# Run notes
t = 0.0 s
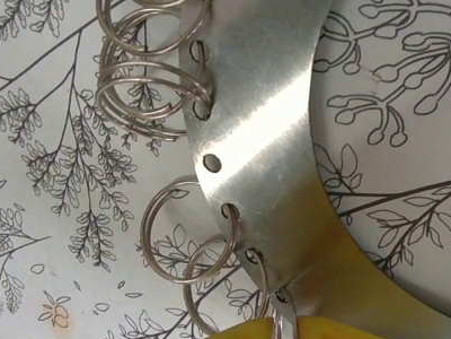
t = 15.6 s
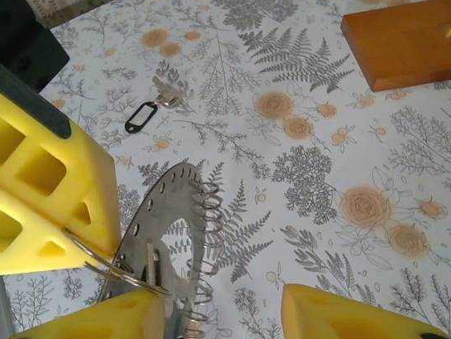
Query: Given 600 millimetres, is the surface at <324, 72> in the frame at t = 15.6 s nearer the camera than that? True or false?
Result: true
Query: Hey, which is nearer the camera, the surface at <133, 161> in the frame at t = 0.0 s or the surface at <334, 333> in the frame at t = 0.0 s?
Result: the surface at <334, 333> in the frame at t = 0.0 s
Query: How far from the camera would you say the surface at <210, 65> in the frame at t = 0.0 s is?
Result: 88 millimetres
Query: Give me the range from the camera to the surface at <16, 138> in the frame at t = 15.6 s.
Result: 87 millimetres
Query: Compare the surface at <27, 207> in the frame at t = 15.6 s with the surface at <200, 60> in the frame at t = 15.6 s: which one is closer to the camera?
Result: the surface at <27, 207> in the frame at t = 15.6 s
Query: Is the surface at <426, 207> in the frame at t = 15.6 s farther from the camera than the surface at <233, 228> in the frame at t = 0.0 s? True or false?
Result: true
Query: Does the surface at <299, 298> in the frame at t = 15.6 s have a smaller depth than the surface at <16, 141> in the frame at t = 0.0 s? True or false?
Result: true
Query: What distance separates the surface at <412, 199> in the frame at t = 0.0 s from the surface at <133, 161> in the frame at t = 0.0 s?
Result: 64 millimetres
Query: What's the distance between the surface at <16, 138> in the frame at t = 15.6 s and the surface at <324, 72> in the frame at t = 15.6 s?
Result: 358 millimetres
